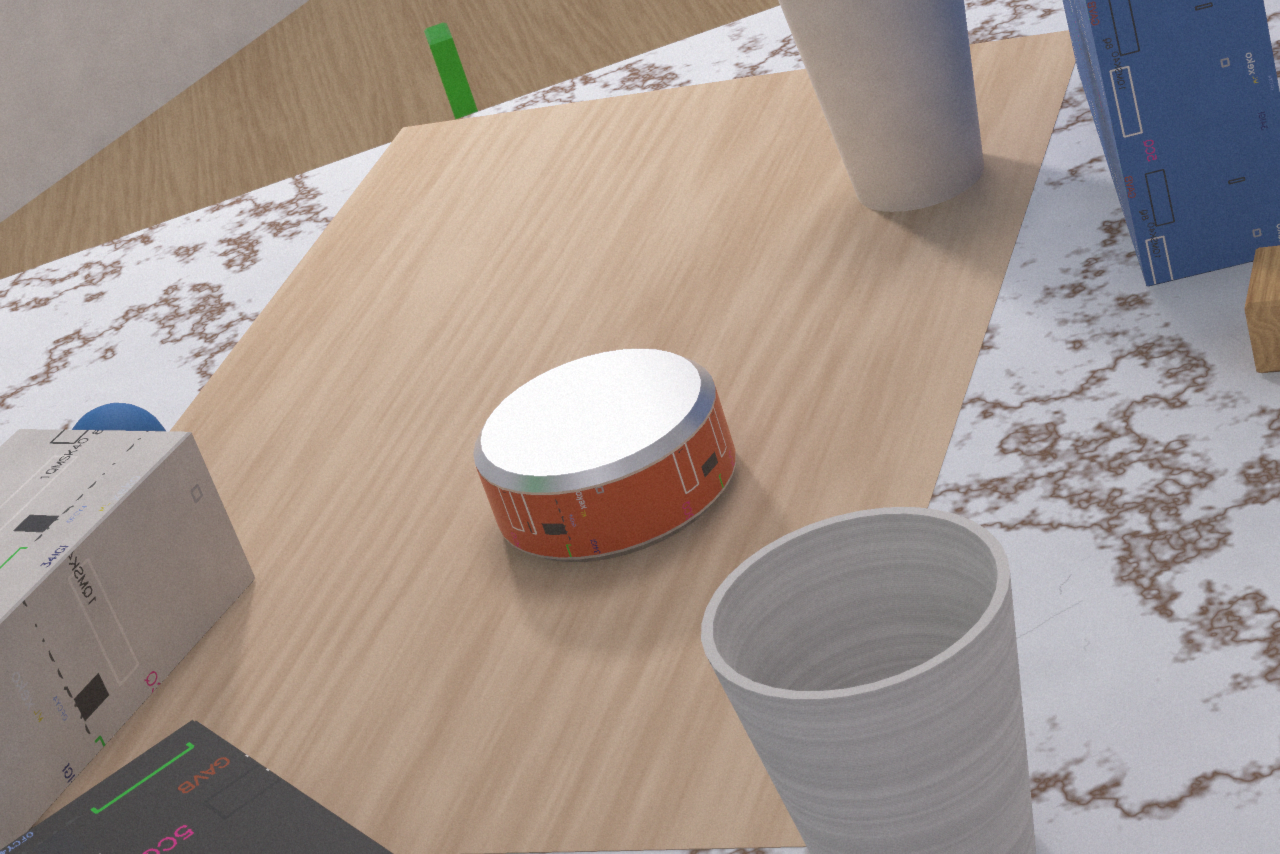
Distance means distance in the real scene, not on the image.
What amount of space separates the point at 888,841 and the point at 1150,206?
328 mm

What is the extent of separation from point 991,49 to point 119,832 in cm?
55.1

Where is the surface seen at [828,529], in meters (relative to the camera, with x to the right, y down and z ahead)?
(0.049, 0.026, 0.658)

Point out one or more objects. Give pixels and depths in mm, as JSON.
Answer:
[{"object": "can", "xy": [605, 455], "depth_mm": 828}]

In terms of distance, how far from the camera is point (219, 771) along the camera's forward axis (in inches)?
29.55

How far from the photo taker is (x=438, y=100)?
361.3cm

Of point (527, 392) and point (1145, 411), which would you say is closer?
point (1145, 411)

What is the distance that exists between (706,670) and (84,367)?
0.423 meters

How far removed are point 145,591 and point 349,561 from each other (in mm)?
76

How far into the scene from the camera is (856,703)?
59.5 cm

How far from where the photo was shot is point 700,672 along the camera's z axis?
0.772 metres

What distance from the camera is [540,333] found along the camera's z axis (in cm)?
99.5

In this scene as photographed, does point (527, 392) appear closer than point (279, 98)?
Yes

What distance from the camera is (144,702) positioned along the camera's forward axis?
0.847 m

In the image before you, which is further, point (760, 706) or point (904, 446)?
point (904, 446)

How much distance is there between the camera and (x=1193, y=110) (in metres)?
0.857

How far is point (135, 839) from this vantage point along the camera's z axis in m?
0.733

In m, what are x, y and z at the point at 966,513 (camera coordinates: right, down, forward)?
(0.103, 0.027, 0.804)
